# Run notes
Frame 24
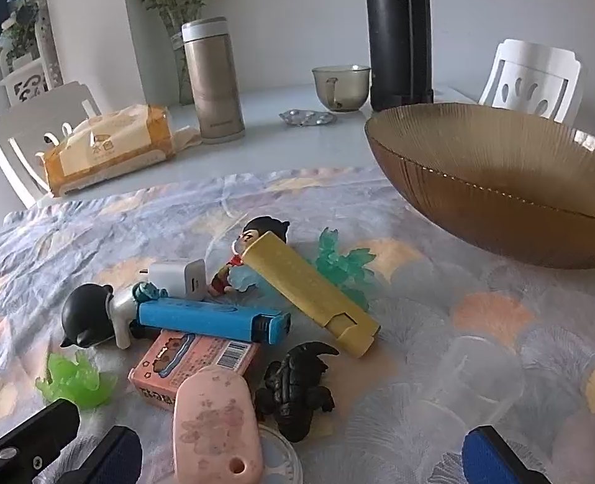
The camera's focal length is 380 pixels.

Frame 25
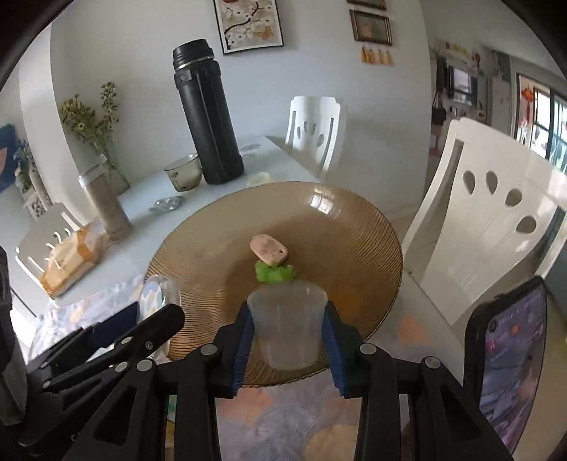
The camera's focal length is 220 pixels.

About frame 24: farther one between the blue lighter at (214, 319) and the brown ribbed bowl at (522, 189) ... The brown ribbed bowl.
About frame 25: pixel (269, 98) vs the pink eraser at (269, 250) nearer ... The pink eraser at (269, 250).
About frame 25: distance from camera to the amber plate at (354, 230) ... 240mm.
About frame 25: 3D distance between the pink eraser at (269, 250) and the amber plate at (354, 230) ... 112mm.
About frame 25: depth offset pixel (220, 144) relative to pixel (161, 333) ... 367mm.
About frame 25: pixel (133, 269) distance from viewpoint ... 331mm.
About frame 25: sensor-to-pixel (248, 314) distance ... 102mm.
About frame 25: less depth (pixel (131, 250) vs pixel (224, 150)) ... Pixel (131, 250).
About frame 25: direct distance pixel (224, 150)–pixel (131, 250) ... 308mm.
